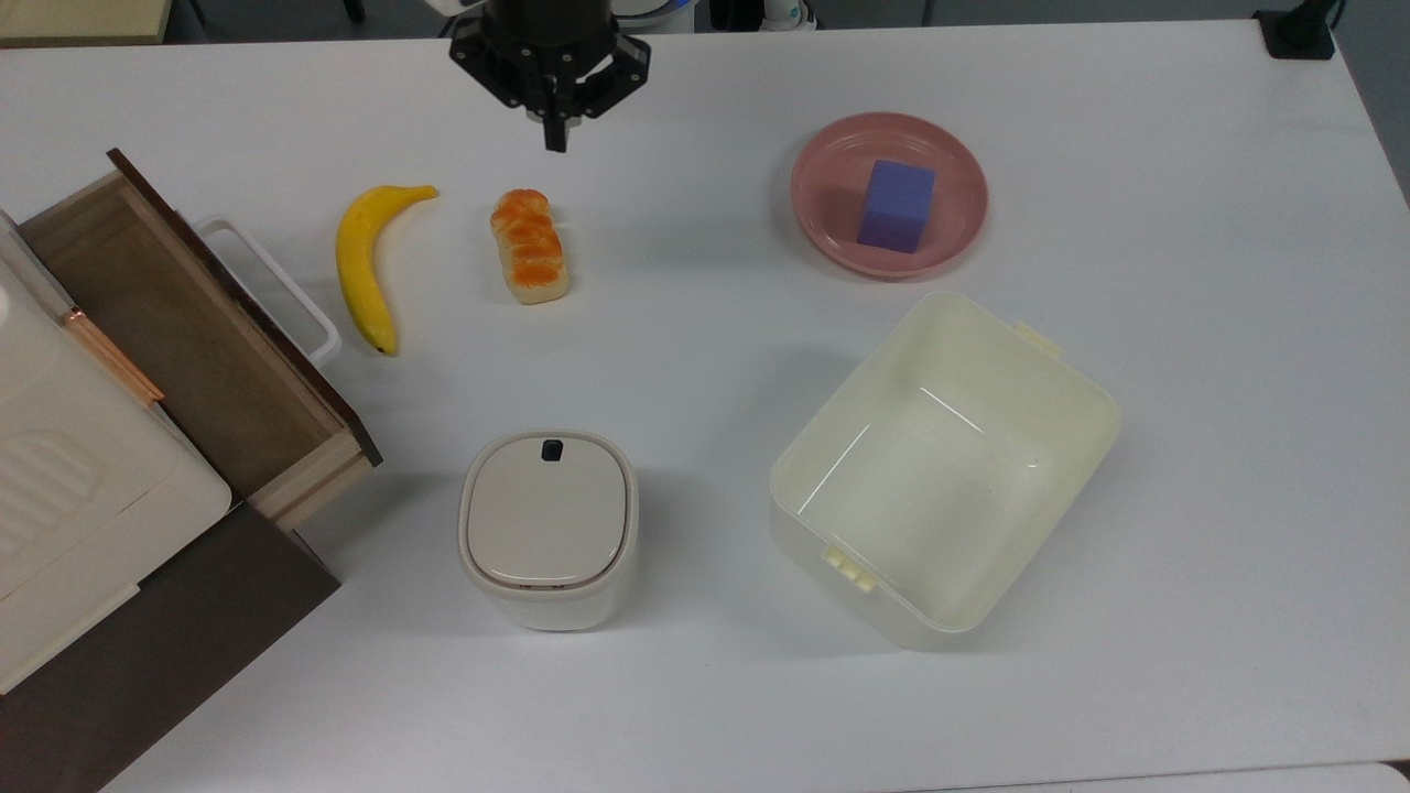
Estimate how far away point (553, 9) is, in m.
0.543
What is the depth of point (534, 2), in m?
0.538
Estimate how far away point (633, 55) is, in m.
0.622
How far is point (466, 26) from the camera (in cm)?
61.4
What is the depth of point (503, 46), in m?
0.607
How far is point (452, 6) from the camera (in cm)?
49.3
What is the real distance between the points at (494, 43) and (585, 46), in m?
0.057
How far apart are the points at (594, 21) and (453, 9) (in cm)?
10.1
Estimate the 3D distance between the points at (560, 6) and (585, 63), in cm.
7.2
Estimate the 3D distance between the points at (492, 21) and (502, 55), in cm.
4.6
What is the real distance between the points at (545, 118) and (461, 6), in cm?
17.0
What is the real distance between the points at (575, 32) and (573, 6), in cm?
1.9
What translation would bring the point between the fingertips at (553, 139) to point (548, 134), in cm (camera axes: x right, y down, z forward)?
-0.1, 0.1, -1.7
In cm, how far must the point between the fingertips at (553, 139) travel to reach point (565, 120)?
3.3
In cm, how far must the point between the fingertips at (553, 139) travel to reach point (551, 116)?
3.7
